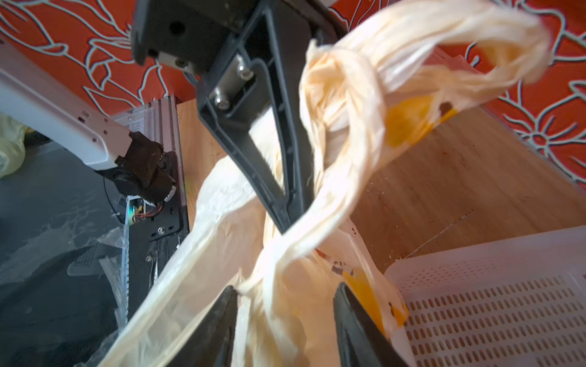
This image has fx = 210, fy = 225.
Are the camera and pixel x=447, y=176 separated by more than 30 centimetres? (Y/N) Y
